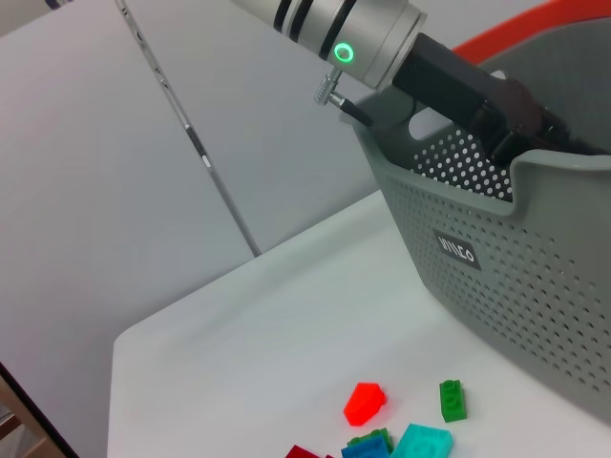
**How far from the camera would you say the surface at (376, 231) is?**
Approx. 73.6 cm

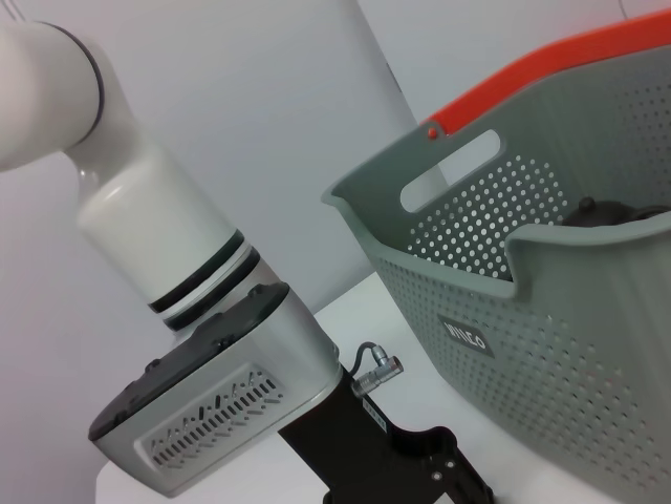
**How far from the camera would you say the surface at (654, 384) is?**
Approx. 26.6 cm

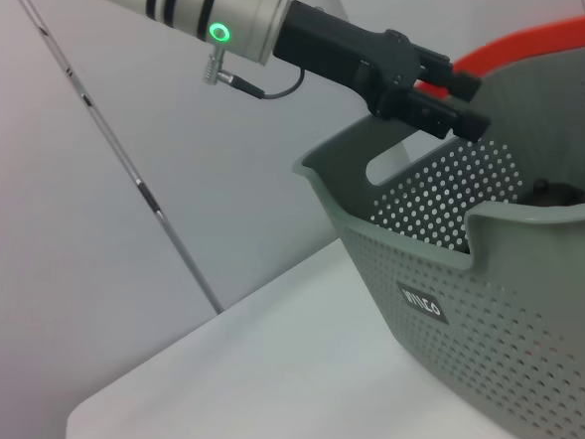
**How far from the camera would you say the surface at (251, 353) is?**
Approx. 67.9 cm

